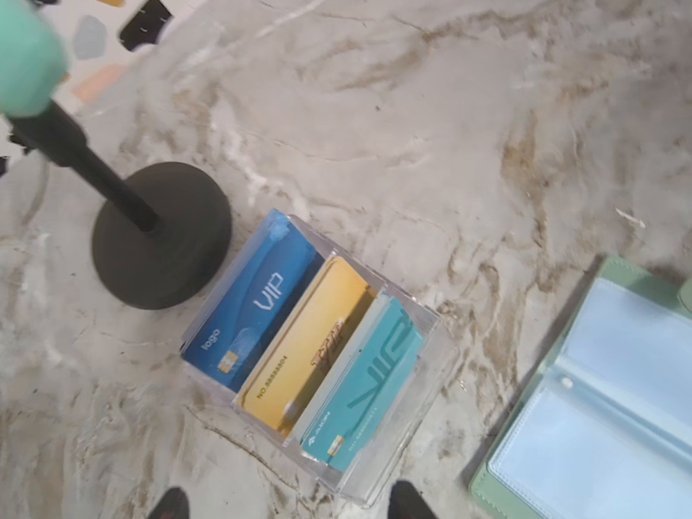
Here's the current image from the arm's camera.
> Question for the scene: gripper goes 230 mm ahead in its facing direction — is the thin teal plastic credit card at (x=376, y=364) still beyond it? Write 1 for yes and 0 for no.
0
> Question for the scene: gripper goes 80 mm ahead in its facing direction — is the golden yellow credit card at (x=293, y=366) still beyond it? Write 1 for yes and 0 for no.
1
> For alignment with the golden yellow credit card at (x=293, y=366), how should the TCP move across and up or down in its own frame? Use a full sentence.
Aligning the claw with the golden yellow credit card at (x=293, y=366) in the end effector's frame takes 5 mm right and 54 mm down.
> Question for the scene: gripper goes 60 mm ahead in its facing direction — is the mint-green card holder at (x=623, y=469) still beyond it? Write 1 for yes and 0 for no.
1
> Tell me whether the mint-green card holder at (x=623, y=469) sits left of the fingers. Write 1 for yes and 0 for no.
0
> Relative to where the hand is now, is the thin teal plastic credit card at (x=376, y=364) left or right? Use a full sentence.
Aligning the TCP with the thin teal plastic credit card at (x=376, y=364) requires a shift to the right.
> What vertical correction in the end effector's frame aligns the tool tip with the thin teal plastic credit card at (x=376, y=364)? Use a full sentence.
For the arm to point straight at the thin teal plastic credit card at (x=376, y=364), its up/down shift in gripper coordinates is 51 mm down.
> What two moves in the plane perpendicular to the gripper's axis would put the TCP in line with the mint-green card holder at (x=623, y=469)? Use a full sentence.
To line the gripper up with the mint-green card holder at (x=623, y=469) in its own frame, it should move 174 mm right and 91 mm down.
